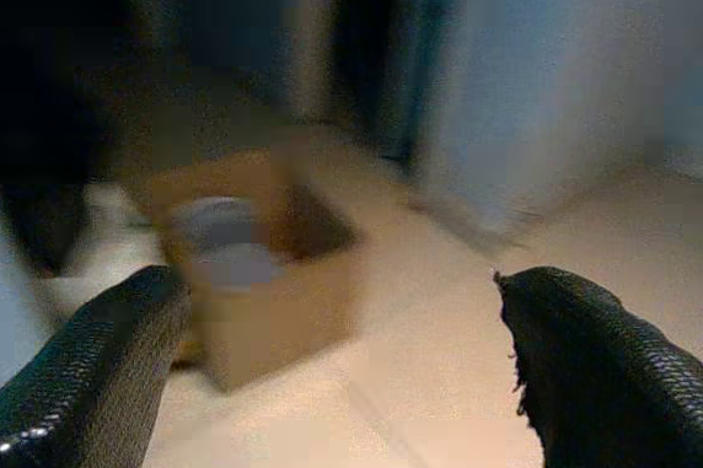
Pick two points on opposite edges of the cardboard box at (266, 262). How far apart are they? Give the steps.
True span ≈ 41.8 cm
Edges: (223, 159), (305, 355)
Apparent span = √((305 − 223)² + (355 − 159)²) = 212 px
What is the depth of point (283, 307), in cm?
84.5
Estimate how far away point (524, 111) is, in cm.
96.8
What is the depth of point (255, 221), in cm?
105.6
